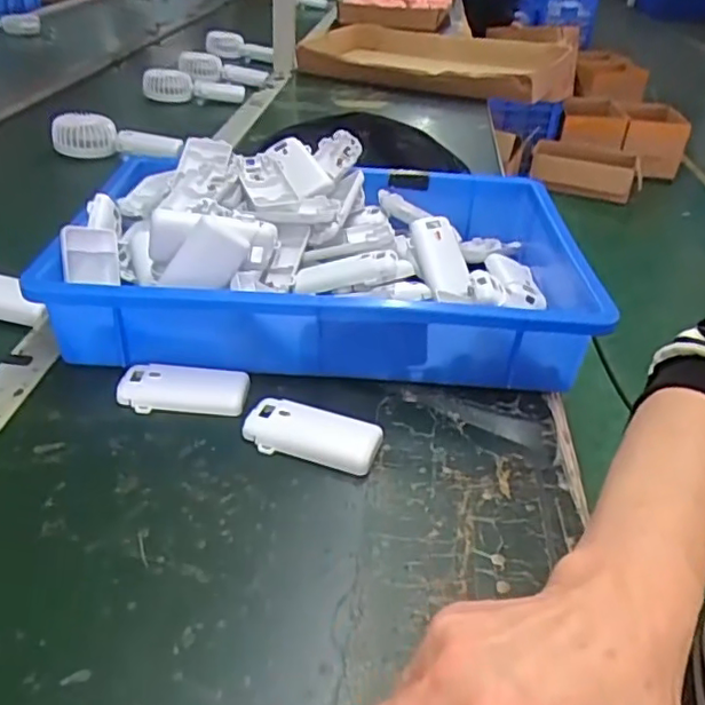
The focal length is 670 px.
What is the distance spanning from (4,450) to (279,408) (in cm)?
18.8

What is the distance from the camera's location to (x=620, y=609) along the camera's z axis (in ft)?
0.75

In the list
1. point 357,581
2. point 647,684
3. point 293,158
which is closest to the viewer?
point 647,684

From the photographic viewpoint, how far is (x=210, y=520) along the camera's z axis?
405 millimetres

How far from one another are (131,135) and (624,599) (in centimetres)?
99.7

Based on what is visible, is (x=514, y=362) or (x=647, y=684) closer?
(x=647, y=684)

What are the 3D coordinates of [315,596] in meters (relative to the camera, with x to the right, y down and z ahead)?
(-0.020, 0.134, 0.365)

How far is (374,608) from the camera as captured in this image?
1.182ft

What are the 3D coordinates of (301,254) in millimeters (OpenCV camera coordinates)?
(-48, -92, 626)

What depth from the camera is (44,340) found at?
54.3 cm

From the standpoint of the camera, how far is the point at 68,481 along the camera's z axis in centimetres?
42.9

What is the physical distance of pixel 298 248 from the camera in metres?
0.62

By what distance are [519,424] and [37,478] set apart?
1.093 feet

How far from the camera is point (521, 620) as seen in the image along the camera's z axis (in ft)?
0.76

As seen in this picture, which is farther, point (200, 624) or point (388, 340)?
point (388, 340)

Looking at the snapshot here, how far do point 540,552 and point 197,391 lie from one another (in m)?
0.27

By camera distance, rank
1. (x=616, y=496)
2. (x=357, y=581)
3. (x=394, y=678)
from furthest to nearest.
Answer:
(x=357, y=581), (x=394, y=678), (x=616, y=496)

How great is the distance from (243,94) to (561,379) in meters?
1.12

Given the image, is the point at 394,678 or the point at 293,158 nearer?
the point at 394,678

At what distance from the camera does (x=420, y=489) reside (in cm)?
43.6

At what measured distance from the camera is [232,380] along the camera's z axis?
0.51 m

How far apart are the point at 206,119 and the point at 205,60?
0.13m

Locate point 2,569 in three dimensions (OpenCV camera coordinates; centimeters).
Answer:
(-19.2, 11.9, 36.5)
